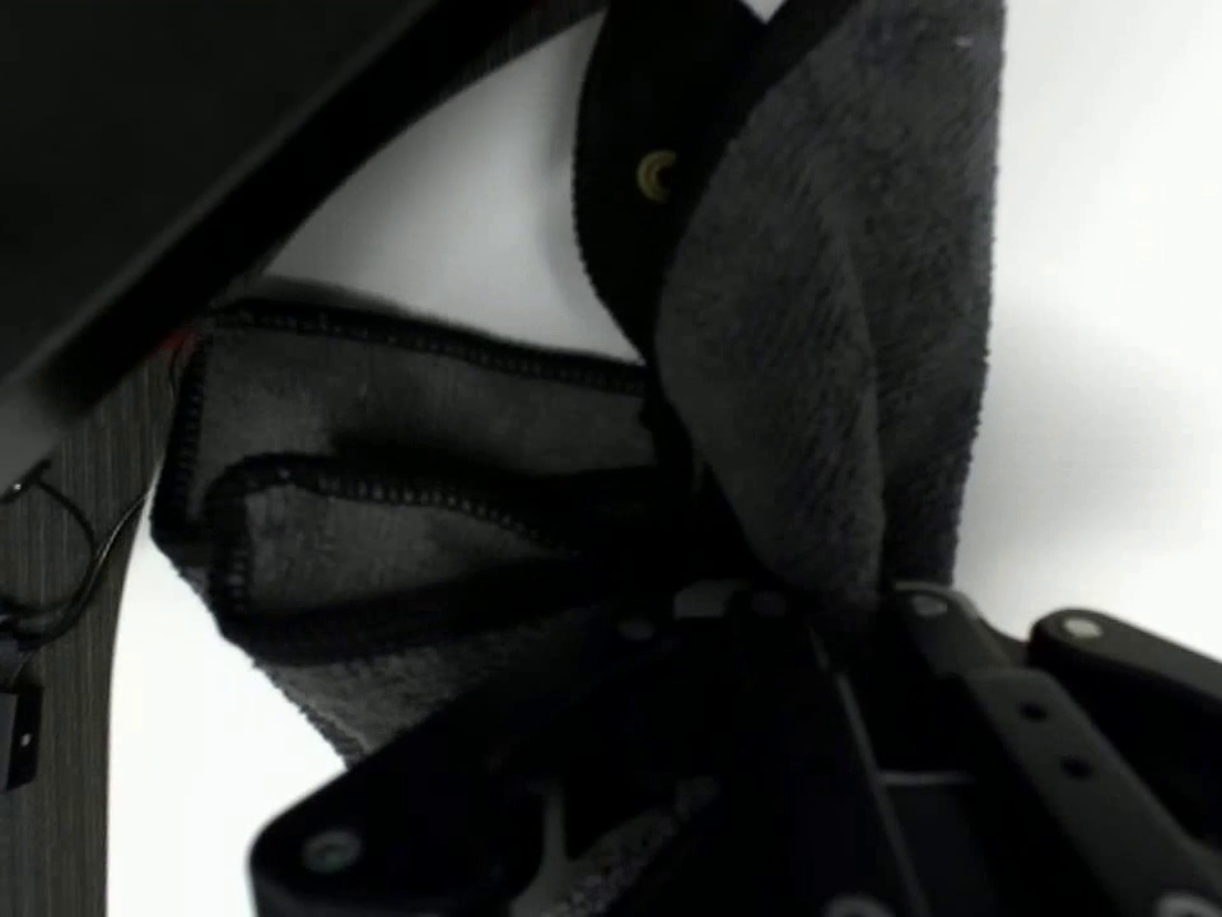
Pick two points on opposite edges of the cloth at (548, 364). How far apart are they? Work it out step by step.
True size ≈ 14.3 cm
Edges: (166, 463), (991, 250)
Apparent size = √((991 - 166)² + (463 - 250)²) = 852 px
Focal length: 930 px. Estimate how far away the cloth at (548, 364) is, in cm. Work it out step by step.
Depth = focal length × true size / apparent size = 930 × 14.3 / 852 = 15.6 cm
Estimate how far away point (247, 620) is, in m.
0.159
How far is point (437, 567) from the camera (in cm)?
16.4
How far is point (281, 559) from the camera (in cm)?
16.0
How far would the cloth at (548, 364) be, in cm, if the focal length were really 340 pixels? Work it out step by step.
Depth = focal length × true size / apparent size = 340 × 14.3 / 852 = 5.7 cm
